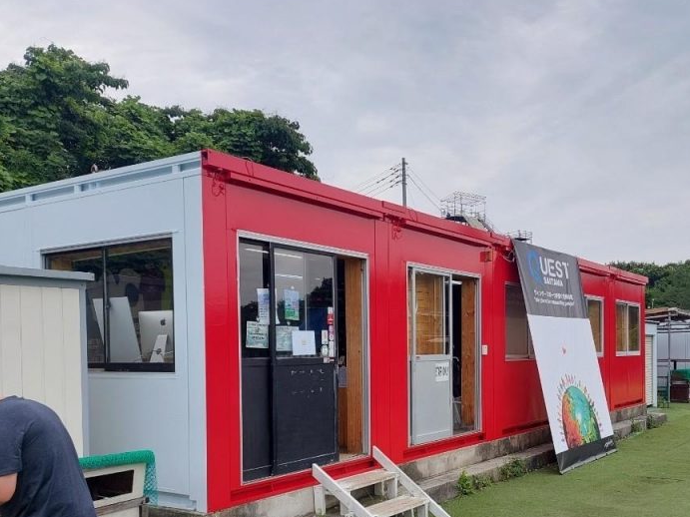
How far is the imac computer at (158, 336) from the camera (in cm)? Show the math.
Edges: (155, 310), (156, 363)
True size: about 39.1 cm
Size in the image = sqrt((156 - 155)^2 + (363 - 310)^2) = 53 px
Focal length: about 710 px
Depth = focal length * true size / size in the image = 710 * 39.1 / 53 = 523.8 cm
